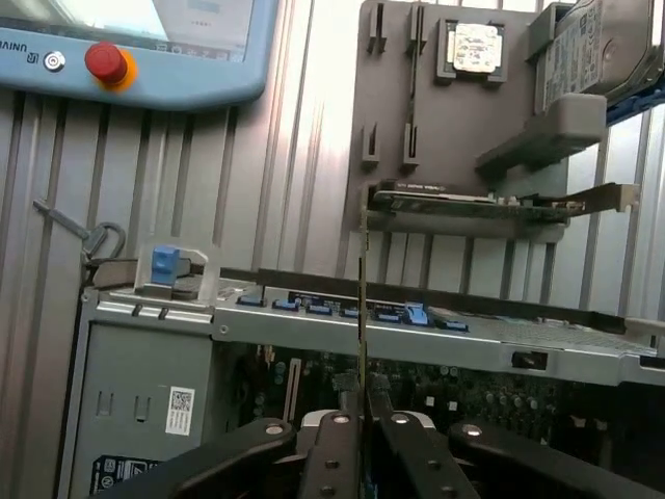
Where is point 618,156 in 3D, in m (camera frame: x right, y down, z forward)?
(0.279, -0.095, 0.393)

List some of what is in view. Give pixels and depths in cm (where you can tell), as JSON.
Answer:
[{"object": "teach pendant", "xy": [136, 53], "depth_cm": 34.0}, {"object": "ram", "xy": [363, 301]}]

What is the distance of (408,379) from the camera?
369mm

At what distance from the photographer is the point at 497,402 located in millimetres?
372

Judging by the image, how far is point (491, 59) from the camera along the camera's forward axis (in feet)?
1.22

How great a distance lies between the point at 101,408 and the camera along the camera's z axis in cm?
21.9

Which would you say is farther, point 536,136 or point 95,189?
point 95,189

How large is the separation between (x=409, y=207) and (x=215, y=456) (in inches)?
11.08

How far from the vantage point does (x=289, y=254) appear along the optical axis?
1.249 ft

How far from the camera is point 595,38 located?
0.972 ft

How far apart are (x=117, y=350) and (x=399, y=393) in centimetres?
24.2

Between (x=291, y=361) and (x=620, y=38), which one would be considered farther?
(x=291, y=361)

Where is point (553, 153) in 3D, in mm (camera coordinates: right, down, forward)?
(159, -73, 291)

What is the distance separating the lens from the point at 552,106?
259mm

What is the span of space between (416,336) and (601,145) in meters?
0.32

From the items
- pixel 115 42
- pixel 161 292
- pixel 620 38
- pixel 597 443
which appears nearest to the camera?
pixel 161 292

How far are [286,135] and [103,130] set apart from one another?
0.560ft

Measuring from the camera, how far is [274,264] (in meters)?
0.38
